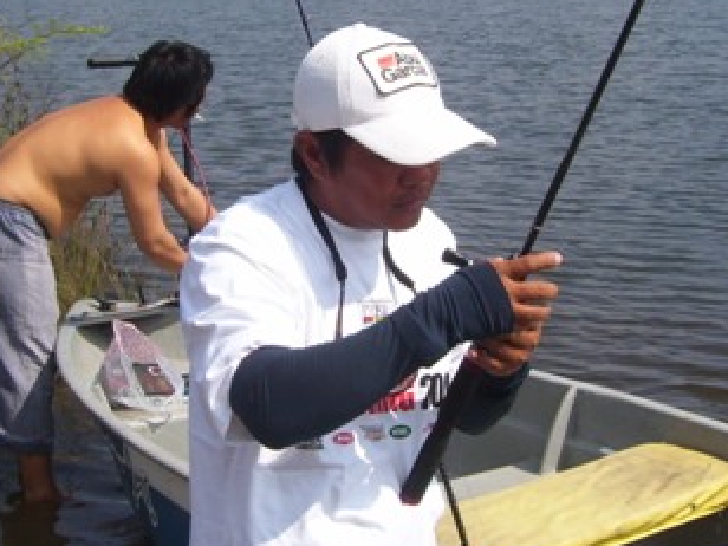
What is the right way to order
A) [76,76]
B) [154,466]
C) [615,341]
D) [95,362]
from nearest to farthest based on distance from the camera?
[154,466] → [95,362] → [615,341] → [76,76]

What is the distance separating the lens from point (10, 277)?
5.64 metres

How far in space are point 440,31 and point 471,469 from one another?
21.6 m

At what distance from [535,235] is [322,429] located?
2.46 ft

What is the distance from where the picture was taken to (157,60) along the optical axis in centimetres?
530

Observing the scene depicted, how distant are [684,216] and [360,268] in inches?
412

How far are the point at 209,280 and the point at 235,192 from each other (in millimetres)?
10621

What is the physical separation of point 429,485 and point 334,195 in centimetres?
49

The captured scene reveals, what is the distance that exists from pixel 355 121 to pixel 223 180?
1113 centimetres

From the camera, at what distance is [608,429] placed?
5311 mm

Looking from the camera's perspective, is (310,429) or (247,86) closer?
(310,429)

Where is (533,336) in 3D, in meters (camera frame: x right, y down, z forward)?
(0.25, 0.09, 2.18)

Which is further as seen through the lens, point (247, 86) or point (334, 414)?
point (247, 86)

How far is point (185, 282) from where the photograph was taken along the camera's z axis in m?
2.19

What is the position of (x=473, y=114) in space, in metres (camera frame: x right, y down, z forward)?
(1.29, -1.86, 17.25)

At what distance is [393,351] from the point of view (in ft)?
6.51

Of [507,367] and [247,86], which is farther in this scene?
[247,86]

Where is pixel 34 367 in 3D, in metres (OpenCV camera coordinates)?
(-1.31, 0.38, 5.84)

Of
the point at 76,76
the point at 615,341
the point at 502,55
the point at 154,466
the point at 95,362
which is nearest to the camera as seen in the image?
the point at 154,466

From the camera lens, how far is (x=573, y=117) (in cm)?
1701

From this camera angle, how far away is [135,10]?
3067 centimetres

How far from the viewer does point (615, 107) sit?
17.8 meters

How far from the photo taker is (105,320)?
6.57m
